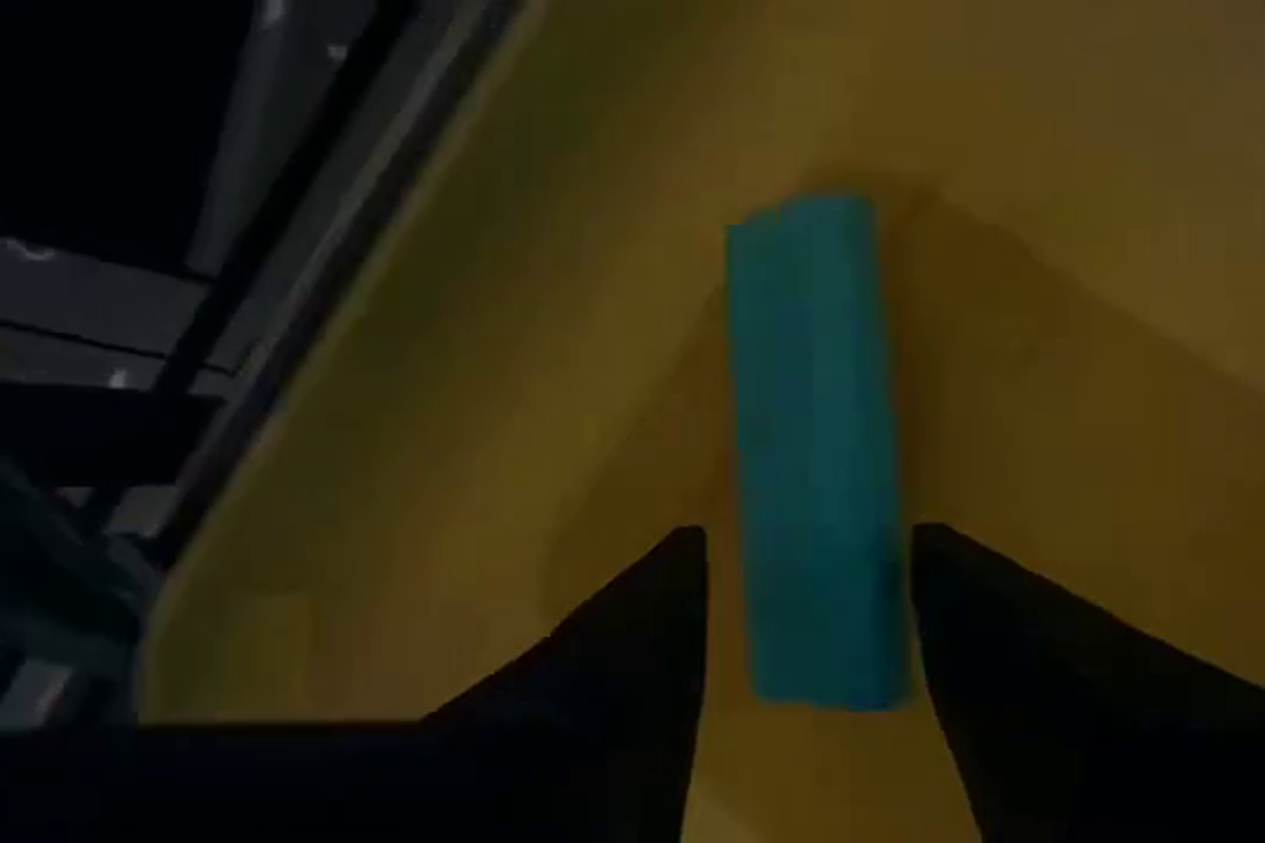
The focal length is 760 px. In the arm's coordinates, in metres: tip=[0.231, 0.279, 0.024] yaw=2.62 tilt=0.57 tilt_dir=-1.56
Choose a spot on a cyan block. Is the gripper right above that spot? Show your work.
Cyan block: at (814, 446)
Spot straight below the gripper: (817, 559)
Gap right in the image ≈ 0.000 m
Gap up in the image ≈ 0.017 m
Image right, in the arm's axes = (cos(yaw), sin(yaw)) = (cos(2.62), sin(2.62)) = (-0.867, 0.498)
Image up, in the arm's axes = (-sin(yaw), cos(yaw)) = (-0.498, -0.867)
Move = gap right × image right + gap up × image up = 0.000 × (-0.867, 0.498) + 0.017 × (-0.498, -0.867) = (-0.008, -0.015) m
Goal = tip + move = (0.231, 0.279) + (-0.008, -0.015) = (0.223, 0.264) m
Length of the move = √((-0.008)² + (-0.015)²) = 0.017 m
Lined up (within 0.02 m)? 0.017 < 0.02, so yes
